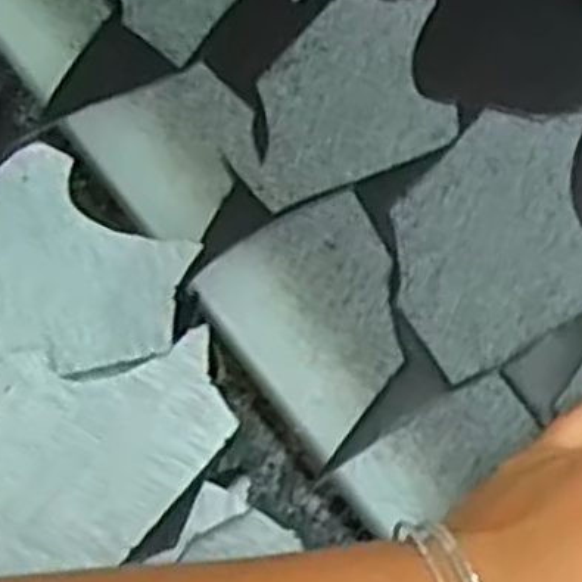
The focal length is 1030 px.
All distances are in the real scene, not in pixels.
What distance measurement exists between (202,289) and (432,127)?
0.433 feet

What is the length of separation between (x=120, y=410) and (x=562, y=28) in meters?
0.279

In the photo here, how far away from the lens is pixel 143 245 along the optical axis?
1.511 feet

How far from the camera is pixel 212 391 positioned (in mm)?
466

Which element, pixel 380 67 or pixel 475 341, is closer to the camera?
pixel 475 341

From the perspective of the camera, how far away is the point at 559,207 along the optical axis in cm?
46.6

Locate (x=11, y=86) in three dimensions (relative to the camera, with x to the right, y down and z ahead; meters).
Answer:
(-0.144, -0.107, 0.547)

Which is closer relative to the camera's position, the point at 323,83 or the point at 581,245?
the point at 581,245

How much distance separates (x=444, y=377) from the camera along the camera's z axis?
17.17 inches

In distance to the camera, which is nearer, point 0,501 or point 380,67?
point 0,501

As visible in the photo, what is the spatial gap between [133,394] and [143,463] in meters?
0.032

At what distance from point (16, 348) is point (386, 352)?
16.1 cm

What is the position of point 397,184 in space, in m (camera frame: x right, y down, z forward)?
(0.049, -0.049, 0.475)

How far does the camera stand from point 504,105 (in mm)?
490

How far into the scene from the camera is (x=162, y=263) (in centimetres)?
46.0

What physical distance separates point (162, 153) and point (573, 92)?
0.200 meters

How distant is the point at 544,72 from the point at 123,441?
25.9 centimetres

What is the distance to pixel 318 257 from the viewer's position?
462mm

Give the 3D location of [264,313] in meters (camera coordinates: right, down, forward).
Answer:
(-0.011, 0.009, 0.453)

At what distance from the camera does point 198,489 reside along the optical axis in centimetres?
44.3

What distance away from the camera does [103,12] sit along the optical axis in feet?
1.721
